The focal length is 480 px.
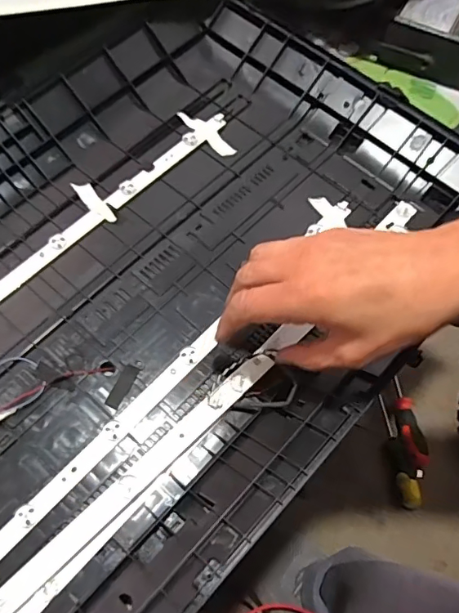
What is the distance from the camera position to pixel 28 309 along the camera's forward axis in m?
0.391

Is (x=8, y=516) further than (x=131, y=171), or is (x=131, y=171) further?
(x=131, y=171)

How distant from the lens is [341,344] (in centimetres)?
30.8

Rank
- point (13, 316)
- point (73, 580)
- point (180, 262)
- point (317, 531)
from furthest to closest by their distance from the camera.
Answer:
1. point (317, 531)
2. point (180, 262)
3. point (13, 316)
4. point (73, 580)

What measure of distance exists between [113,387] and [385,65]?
52.6cm

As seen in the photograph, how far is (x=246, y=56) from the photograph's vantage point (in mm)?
549

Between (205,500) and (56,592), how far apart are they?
117mm

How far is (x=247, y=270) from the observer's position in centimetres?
33.7

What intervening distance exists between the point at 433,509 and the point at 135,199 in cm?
55.7

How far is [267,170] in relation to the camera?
49.6 centimetres

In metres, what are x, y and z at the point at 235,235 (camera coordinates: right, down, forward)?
(0.002, -0.060, 0.453)

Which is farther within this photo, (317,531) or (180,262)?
(317,531)

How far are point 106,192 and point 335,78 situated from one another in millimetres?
255

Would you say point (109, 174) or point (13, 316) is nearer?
point (13, 316)

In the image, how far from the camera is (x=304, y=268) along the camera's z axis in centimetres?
29.7

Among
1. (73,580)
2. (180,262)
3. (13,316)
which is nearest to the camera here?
(73,580)

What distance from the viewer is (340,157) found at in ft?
1.701

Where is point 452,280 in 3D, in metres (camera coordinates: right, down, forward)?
(0.122, -0.011, 0.288)

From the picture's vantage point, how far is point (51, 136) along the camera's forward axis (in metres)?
0.467

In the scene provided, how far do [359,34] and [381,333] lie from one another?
1.710 ft

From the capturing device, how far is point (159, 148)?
0.496 metres

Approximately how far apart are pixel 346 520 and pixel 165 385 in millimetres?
407

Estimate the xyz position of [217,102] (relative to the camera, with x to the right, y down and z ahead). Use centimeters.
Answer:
(-1.7, -20.4, 53.2)
